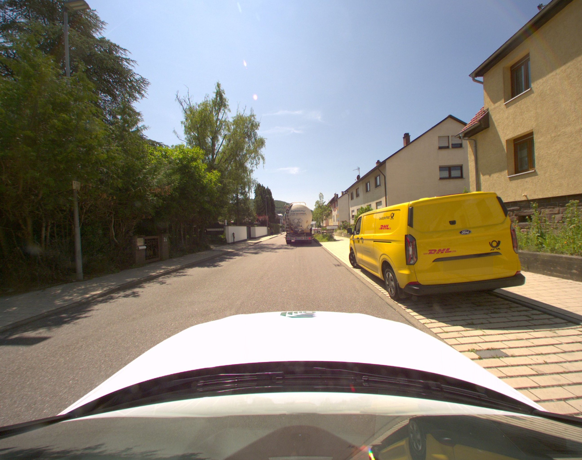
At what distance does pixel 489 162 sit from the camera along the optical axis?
932 centimetres

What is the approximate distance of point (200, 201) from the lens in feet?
41.3

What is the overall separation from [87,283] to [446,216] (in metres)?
8.95

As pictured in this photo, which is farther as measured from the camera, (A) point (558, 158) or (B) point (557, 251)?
(A) point (558, 158)

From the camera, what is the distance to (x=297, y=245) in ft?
62.5

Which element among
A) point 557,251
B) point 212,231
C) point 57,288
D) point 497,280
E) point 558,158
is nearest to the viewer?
point 497,280

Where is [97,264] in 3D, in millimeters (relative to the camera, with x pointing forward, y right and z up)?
(7238, -6570, -1160)

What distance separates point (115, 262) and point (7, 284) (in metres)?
2.52

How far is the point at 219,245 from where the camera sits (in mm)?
19646

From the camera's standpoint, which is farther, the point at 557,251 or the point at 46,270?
the point at 46,270

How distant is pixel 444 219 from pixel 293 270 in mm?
5289

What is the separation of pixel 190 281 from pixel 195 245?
8.61 m

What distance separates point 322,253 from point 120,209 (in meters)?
9.69

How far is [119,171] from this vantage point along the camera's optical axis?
7.08m

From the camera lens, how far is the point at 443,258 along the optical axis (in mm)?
3682

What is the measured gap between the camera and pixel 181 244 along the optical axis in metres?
12.8

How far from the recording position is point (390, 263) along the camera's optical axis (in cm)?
448

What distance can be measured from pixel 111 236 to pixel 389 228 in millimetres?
9679

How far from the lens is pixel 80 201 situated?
6500 millimetres

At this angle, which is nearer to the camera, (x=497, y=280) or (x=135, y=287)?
(x=497, y=280)

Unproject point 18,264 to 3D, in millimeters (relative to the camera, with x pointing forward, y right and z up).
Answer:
(5809, -7379, -928)

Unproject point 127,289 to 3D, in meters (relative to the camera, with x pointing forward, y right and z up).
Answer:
(5.80, -4.47, -1.58)

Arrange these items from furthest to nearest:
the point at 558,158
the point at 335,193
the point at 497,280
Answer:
the point at 335,193
the point at 558,158
the point at 497,280
